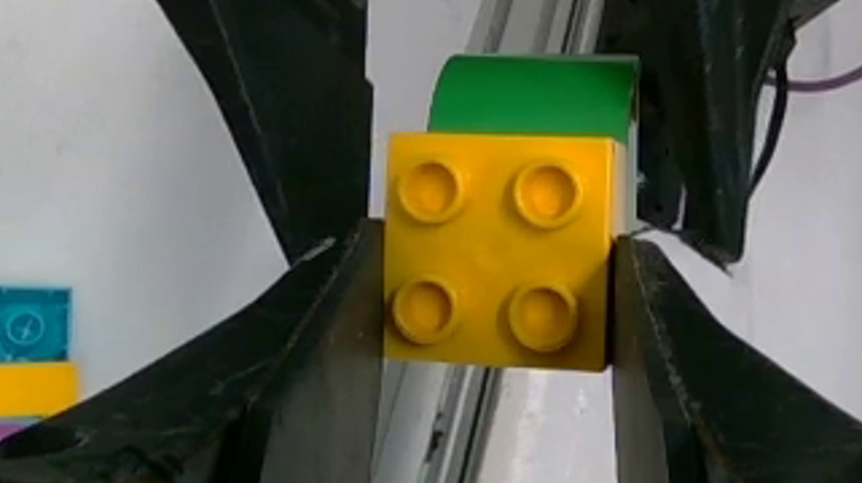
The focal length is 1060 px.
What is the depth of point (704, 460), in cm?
7.2
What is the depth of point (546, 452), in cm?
49.7
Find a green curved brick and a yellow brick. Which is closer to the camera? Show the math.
Green curved brick: at (490, 92), depth ≈ 16.7 cm
Yellow brick: at (500, 224), depth ≈ 14.2 cm
Depths: 14.2 < 16.7
Closer to the camera: yellow brick
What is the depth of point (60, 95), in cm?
46.0
